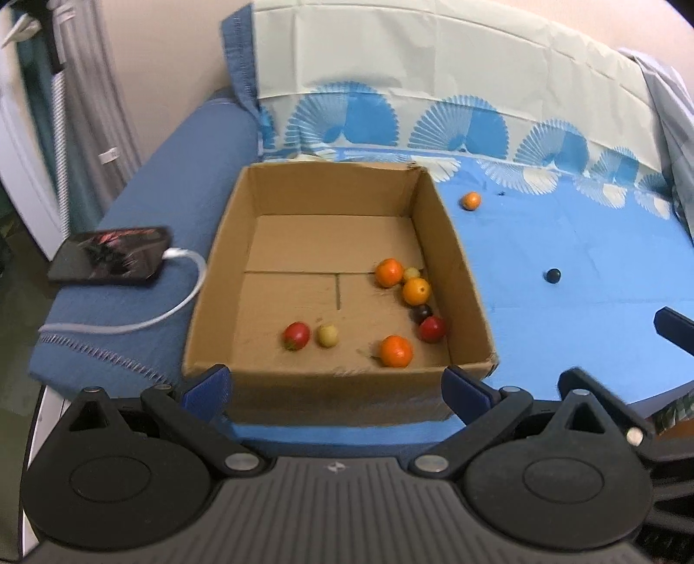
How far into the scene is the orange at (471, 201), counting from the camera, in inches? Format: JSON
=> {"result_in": 23.4}
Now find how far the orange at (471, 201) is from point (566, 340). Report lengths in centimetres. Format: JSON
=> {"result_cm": 33.0}
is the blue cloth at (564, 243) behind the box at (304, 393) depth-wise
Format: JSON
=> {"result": true}
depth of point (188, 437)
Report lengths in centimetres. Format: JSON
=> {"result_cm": 6.6}
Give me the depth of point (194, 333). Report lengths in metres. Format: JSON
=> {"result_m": 0.279}
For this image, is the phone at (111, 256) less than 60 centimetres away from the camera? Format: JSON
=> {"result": true}
